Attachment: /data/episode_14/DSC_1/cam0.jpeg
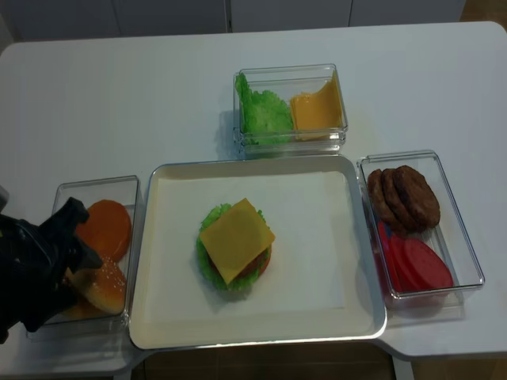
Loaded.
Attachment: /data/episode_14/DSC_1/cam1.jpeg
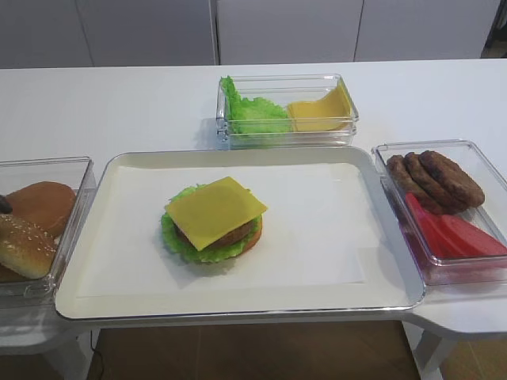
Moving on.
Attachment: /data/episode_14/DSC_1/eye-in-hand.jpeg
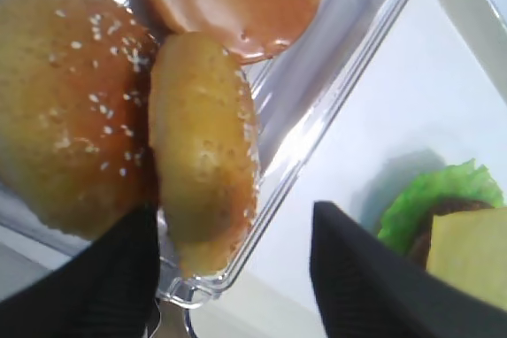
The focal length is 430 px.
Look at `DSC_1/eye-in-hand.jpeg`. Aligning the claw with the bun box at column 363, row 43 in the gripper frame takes 7 centimeters right and 4 centimeters up.
